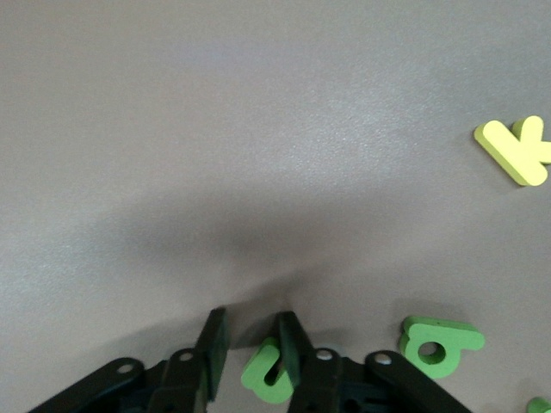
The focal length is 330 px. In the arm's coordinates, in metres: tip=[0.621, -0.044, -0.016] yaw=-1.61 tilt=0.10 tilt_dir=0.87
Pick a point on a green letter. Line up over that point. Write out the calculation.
Green letter: pixel (269, 375)
Going straight down, the gripper lands at: (255, 329)
Error right in the image ≈ 0.008 m
Error up in the image ≈ -0.016 m
Image right, in the arm's axes = (cos(yaw), sin(yaw)) = (cos(-1.61), sin(-1.61)) = (-0.039, -0.999)
Image up, in the arm's axes = (-sin(yaw), cos(yaw)) = (0.999, -0.039)
Move = error right × image right + error up × image up = 0.008 × (-0.039, -0.999) + (-0.016) × (0.999, -0.039) = (-0.016, -0.007) m
Goal = tip + move = (0.621, -0.044) + (-0.016, -0.007) = (0.605, -0.051) m
Length of the move = √((-0.016)² + (-0.007)²) = 0.017 m
Already lined up (within 0.02 m)? 0.017 < 0.02, so yes
